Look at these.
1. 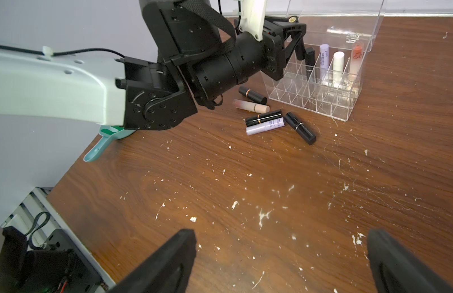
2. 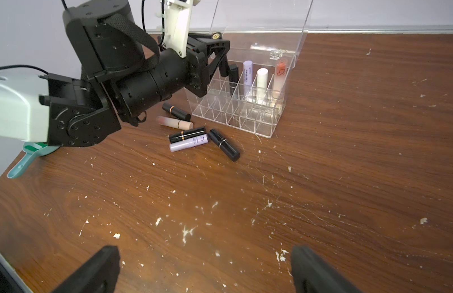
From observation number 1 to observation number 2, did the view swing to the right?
yes

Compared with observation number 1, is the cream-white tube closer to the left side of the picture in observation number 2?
yes

